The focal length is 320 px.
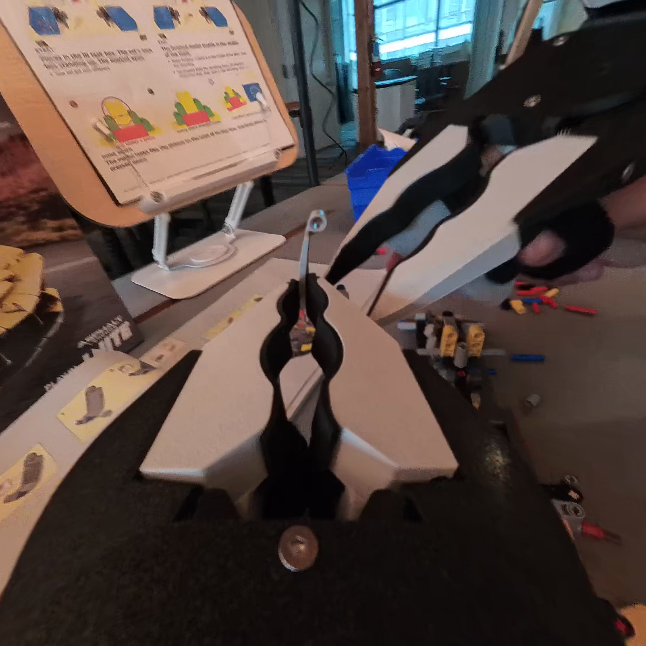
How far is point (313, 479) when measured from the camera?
20.9cm

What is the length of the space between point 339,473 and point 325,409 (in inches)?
0.55

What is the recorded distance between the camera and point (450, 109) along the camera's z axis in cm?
17.6

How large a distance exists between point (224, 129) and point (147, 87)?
94mm

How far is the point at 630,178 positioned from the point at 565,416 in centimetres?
17.1

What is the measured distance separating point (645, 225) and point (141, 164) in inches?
16.46

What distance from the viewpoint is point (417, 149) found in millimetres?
173

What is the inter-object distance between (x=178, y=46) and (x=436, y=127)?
0.40 metres

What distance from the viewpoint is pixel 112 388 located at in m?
0.26

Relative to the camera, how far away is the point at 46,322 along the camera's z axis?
0.893ft

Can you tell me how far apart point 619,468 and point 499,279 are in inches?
5.79

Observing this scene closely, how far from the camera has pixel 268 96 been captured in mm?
474

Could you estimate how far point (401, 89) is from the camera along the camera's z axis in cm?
463.5

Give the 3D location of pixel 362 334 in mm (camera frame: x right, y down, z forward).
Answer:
(12, 4, 103)

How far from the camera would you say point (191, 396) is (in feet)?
0.26

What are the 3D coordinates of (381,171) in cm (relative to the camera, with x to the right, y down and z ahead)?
(7.6, -20.5, 44.5)

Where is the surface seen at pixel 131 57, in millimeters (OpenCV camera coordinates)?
(-216, -297, 350)

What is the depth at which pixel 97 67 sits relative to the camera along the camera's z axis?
0.33 metres
